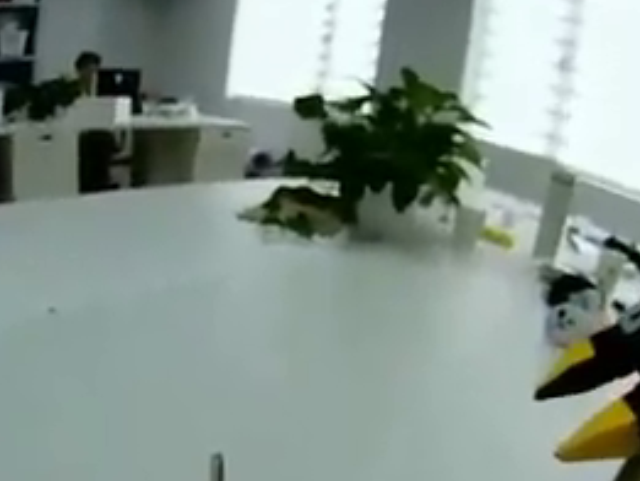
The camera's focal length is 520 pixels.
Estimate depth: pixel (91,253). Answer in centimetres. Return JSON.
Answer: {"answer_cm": 77.4}
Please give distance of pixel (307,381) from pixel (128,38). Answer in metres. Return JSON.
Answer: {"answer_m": 5.288}
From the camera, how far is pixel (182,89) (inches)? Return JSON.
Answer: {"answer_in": 187.5}
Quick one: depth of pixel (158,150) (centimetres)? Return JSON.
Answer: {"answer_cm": 369.2}
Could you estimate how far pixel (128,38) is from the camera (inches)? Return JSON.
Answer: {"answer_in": 191.7}
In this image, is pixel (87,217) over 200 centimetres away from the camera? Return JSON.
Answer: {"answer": false}
